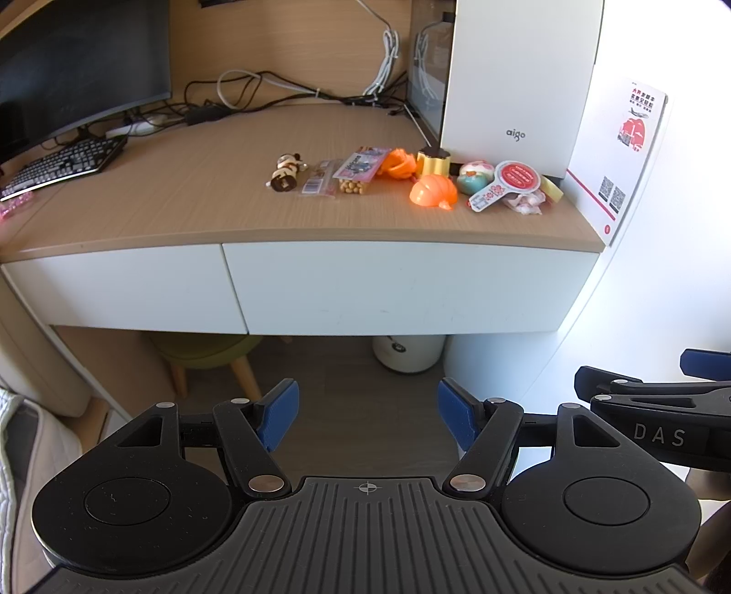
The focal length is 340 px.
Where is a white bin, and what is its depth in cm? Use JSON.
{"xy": [408, 353], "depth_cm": 106.3}
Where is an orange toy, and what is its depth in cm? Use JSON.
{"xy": [432, 192], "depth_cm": 37.4}
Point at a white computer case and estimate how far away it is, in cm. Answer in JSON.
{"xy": [516, 78], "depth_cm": 33.4}
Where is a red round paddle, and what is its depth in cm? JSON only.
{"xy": [507, 181], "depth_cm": 38.0}
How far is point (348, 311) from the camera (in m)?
0.444
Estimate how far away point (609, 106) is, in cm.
29.1
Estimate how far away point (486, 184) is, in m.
0.387
